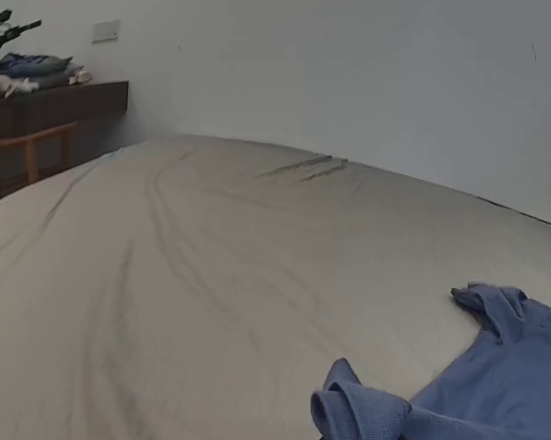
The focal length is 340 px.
> Distance of the point at <530, 80> from the lens? Use millimetres.
Maybe 958 mm.
> i need the depth for the point at <433, 247>
Use millimetres.
Roughly 651 mm.
> Let me know whether the point at <351, 309> is farther from the camera than 200 mm. Reply YES or NO.
YES
